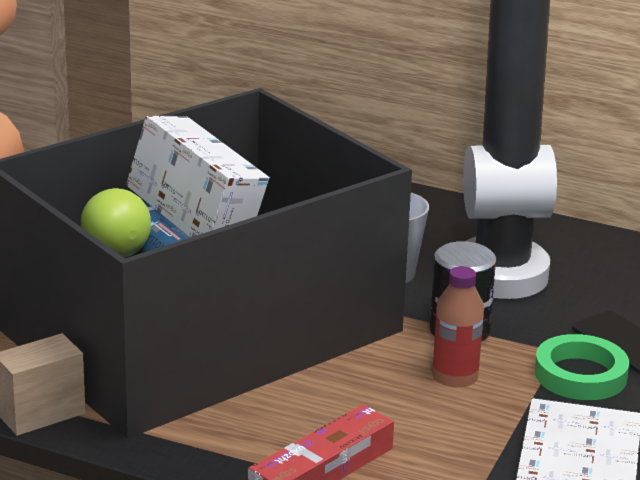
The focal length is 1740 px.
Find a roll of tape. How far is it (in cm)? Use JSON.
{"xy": [579, 382], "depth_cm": 200.4}
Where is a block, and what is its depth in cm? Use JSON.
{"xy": [41, 384], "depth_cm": 190.9}
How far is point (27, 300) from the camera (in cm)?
202.9
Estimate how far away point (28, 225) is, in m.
1.972
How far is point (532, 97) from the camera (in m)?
2.131
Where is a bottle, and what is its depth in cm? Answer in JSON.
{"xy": [458, 331], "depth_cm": 199.5}
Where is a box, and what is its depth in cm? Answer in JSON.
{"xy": [193, 176], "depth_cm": 200.2}
